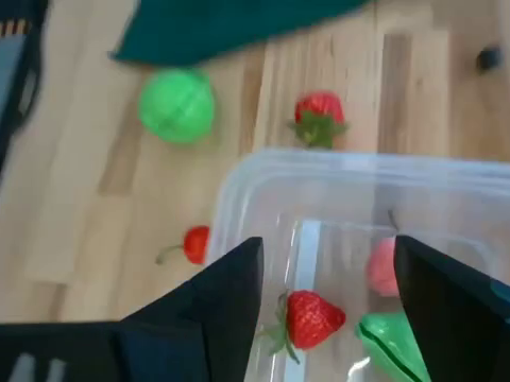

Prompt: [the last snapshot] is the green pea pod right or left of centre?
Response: right

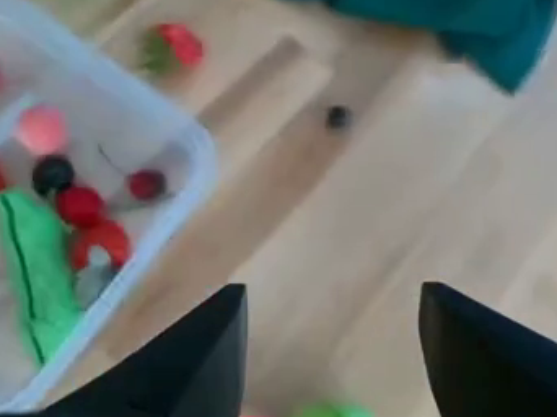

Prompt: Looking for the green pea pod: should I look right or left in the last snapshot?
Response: left

